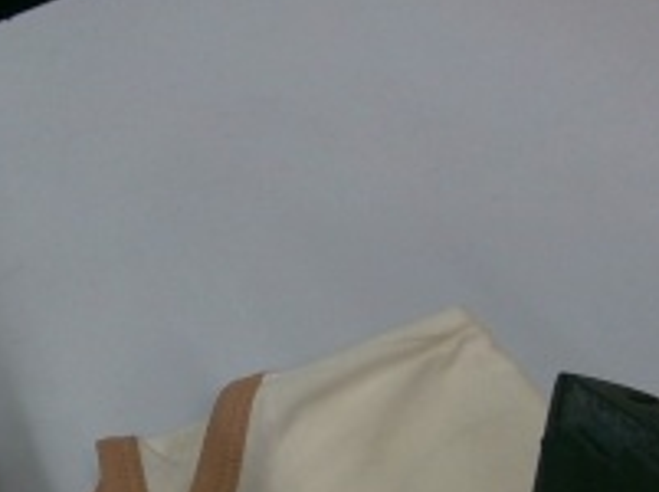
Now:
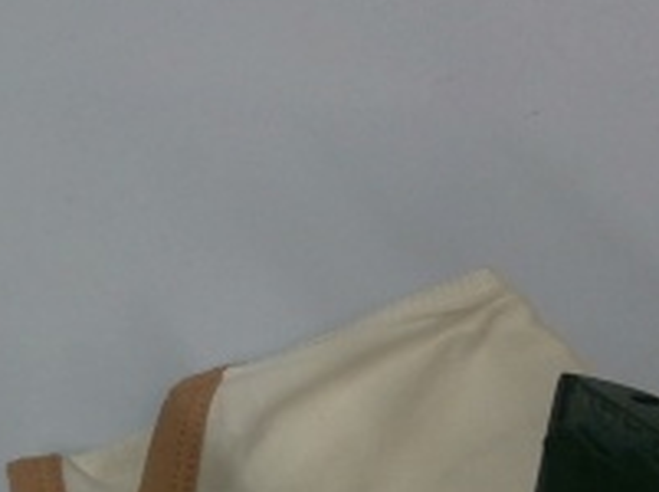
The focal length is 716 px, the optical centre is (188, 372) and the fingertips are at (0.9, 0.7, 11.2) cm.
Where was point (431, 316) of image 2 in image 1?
[418, 339]
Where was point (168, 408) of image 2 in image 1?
[221, 402]
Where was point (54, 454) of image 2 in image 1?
[132, 435]
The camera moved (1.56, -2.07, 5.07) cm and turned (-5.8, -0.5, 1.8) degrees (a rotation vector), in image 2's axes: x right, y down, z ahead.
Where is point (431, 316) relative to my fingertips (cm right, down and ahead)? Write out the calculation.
In image 1: (418, 339)
Lens distortion: small
Corrected for the turn = (418, 339) rotated by (5.8, 0.5, -1.8) degrees = (425, 258)
Parallax in y = 258 − 316 = -58 px
Pixels from centre = 258 − 372 = -114 px
Depth = (focal length × move down − pixels from centre × move ahead) / parallax = (716 × (-2.07) − (-114) × 5.07) / (-58) = (-1482.12 − (-577.98)) / (-58) = -904.14 / (-58) = 15.6 cm
Right of the camera = (x − centre x) × depth / focal length = (431 − 188) × 15.6 / 716 = 5.3 cm
Down from the camera = (y − centre y) × depth / focal length = (316 − 372) × 15.6 / 716 = -1.2 cm
From the fingertips = (right, down, depth) − fingertips = (5.3, -1.2, 15.6) − (0.9, 0.7, 11.2) = (4.4, -1.9, 4.4) cm
Between the fingers? no
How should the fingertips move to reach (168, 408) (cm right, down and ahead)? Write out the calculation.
In image 1: (221, 402)
Lens distortion: small
Corrected for the turn = (221, 402) rotated by (5.8, 0.5, -1.8) degrees = (227, 328)
Parallax in y = 328 − 408 = -80 px
Pixels from centre = 328 − 372 = -44 px
Depth = (focal length × move down − pixels from centre × move ahead) / parallax = (716 × (-2.07) − (-44) × 5.07) / (-80) = (-1482.12 − (-223.08)) / (-80) = -1259.04 / (-80) = 15.7 cm
Right of the camera = (x − centre x) × depth / focal length = (168 − 188) × 15.7 / 716 = -0.4 cm
Down from the camera = (y − centre y) × depth / focal length = (408 − 372) × 15.7 / 716 = 0.8 cm
From the fingertips = (right, down, depth) − fingertips = (-0.4, 0.8, 15.7) − (0.9, 0.7, 11.2) = (-1.3, 0.1, 4.5) cm
Between the fingers? no
